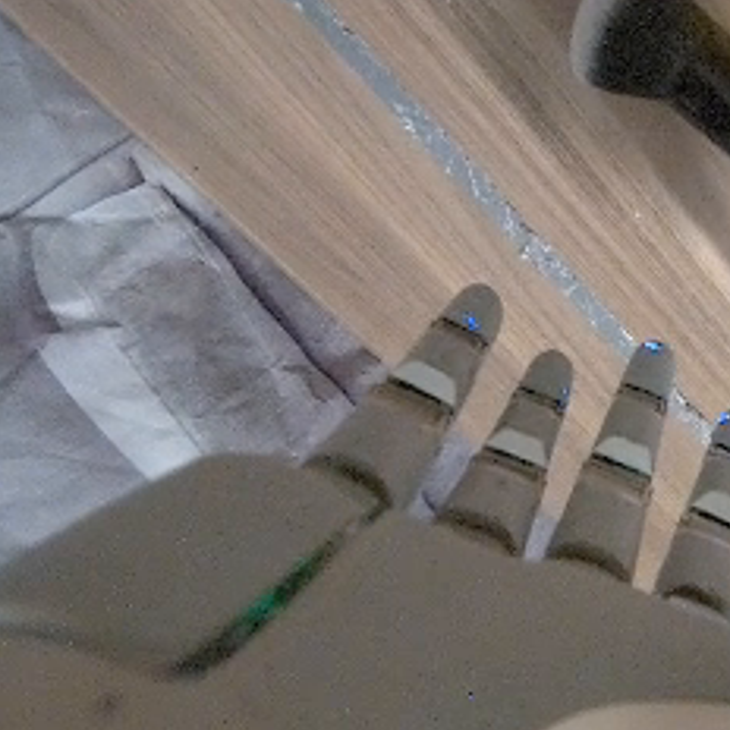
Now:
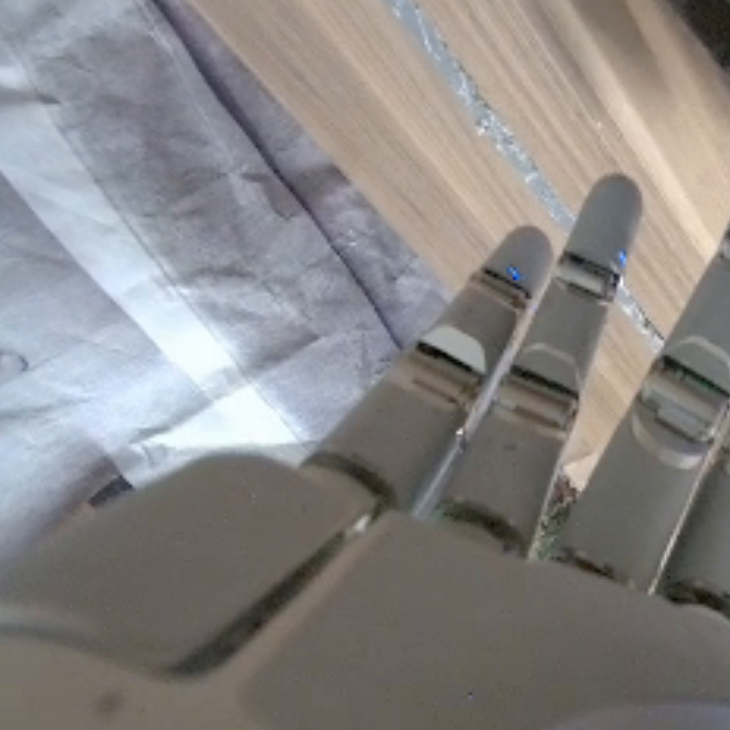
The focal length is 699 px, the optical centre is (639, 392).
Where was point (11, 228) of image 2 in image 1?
[76, 443]
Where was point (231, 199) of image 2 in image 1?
[273, 392]
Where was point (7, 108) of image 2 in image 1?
[77, 336]
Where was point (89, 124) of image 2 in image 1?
[148, 340]
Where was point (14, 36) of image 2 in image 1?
[84, 275]
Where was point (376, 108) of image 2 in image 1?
[416, 271]
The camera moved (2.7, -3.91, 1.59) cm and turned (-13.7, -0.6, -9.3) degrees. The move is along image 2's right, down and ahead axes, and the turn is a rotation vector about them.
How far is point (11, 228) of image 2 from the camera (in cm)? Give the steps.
Same point in image 1: (76, 443)
Lens distortion: small, but non-square pixels can throw off triangulation
Depth: about 37.6 cm
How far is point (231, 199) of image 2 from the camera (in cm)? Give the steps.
Same point in image 1: (273, 392)
Lens distortion: small, but non-square pixels can throw off triangulation
Depth: about 43.5 cm
